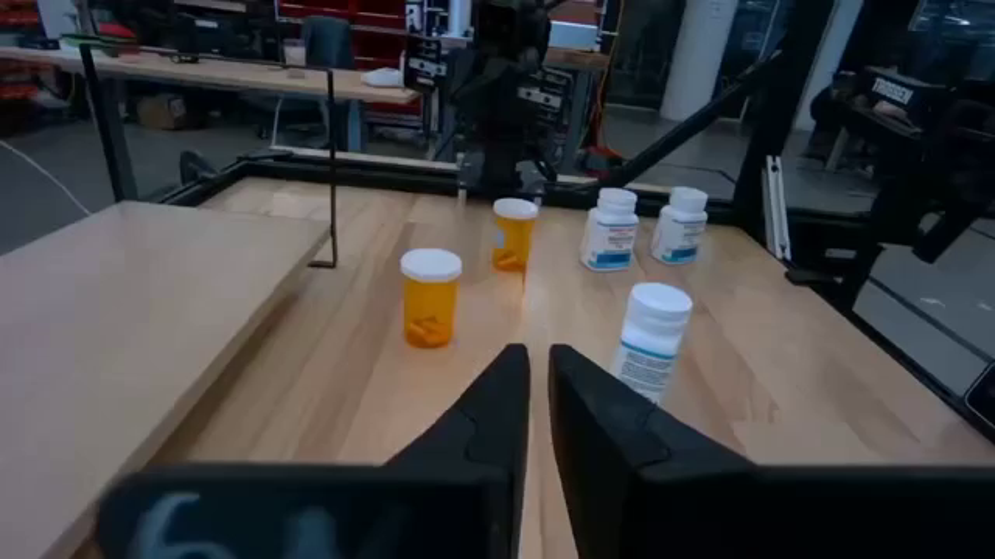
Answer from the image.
Question: Does the width of the small orange bottle seen at (429,264) exceed 7 cm?
[A] Yes
[B] No
Answer: B

Question: which direction in depth does the small orange bottle seen at (429,264) travel to get to the white medicine bottle seen at (678,232): farther from the camera or closer to it?
[A] closer
[B] farther
Answer: B

Question: Is the white medicine bottle seen at (678,232) too wide for a 3 cm grip?
[A] Yes
[B] No
Answer: A

Question: The white medicine bottle seen at (678,232) is fixed in place; which horizontal direction should the small orange bottle seen at (429,264) be shifted to reach it?
[A] left
[B] right
Answer: B

